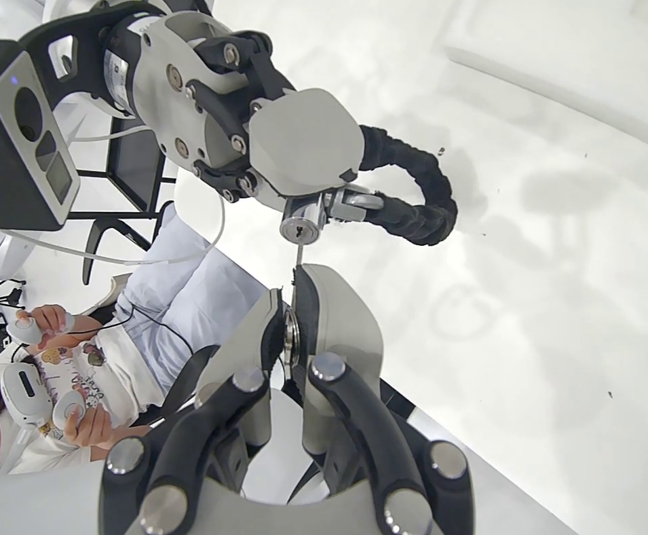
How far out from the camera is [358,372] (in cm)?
9.3

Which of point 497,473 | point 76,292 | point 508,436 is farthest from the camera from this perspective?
point 76,292

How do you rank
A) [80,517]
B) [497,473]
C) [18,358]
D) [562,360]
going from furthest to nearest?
[497,473], [18,358], [562,360], [80,517]

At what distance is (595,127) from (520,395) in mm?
285

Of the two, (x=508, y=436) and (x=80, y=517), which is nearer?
(x=80, y=517)

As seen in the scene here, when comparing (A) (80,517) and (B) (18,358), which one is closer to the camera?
(A) (80,517)

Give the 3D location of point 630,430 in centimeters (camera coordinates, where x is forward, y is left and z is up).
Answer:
(31.4, -31.1, -16.3)

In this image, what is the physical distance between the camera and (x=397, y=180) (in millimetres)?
419

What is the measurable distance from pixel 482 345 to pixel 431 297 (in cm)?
8.1

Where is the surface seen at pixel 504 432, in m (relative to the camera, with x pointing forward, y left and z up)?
(0.379, -0.215, -0.196)

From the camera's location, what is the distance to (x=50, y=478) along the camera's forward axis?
10.20 inches

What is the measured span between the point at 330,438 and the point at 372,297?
0.38 meters

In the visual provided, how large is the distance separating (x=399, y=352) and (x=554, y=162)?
278mm

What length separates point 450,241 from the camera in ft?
1.29

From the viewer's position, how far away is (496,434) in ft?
1.26

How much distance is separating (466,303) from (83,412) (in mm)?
789

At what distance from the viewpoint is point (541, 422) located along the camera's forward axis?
35.8 centimetres

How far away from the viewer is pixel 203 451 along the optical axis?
63 mm

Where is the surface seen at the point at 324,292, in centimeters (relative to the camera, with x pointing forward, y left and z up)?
(10.5, 0.1, -0.8)

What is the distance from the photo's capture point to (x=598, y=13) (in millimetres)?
274

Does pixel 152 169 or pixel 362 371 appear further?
pixel 152 169

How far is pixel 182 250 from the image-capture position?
0.78m

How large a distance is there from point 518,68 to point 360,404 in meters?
0.36
